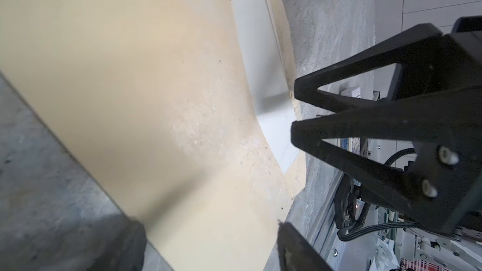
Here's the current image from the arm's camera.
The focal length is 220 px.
If a robot used the cream-white letter's position as its estimate of where the envelope is, which way would that estimate be off in the image, left or right?

right

Is it wrong to say the envelope isn't to the right of the cream-white letter?

no

If someone denied that the cream-white letter is nearer the camera than the envelope, would they be wrong or right?

right

Flicking between left and right images of a stereo camera here, which would appear to jump more: the envelope or the cream-white letter?

the envelope

